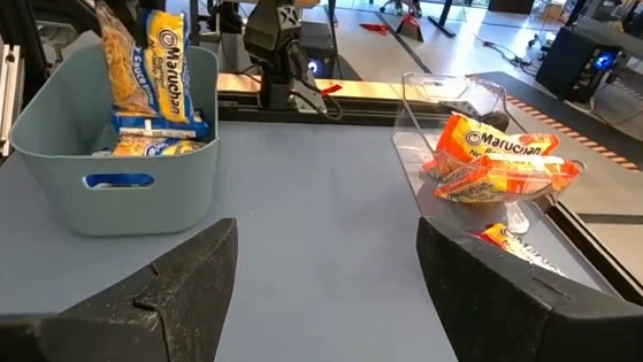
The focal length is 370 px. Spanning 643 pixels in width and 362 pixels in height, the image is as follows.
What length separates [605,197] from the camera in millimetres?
2092

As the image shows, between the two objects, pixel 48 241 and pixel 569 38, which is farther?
pixel 569 38

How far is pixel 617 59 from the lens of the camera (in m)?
3.028

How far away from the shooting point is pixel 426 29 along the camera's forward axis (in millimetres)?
4140

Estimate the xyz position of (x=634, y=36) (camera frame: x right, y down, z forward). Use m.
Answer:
(2.438, -1.132, 3.012)

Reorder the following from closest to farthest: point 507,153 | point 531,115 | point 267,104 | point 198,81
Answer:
point 507,153, point 198,81, point 267,104, point 531,115

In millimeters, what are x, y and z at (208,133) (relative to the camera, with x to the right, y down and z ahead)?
(-144, -60, 470)

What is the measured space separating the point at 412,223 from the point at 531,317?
42.1cm

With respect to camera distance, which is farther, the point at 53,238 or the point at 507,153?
the point at 507,153

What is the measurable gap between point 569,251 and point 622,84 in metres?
3.694

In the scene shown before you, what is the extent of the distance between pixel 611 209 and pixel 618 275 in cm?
194.8

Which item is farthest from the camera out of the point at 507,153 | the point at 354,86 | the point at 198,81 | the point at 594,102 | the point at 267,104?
the point at 594,102

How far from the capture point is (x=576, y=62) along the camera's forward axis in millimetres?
3027

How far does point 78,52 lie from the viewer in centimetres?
44.3

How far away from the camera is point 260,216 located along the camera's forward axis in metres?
0.445

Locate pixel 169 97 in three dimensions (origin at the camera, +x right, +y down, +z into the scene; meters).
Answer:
(-0.164, -0.091, 0.394)

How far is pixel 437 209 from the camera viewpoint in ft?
1.638

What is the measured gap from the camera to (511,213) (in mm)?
509

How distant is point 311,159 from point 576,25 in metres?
3.595

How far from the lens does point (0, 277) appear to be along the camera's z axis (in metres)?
0.330

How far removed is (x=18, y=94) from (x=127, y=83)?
231 mm

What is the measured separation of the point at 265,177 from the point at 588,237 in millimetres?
417

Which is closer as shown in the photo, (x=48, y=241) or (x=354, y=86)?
(x=48, y=241)
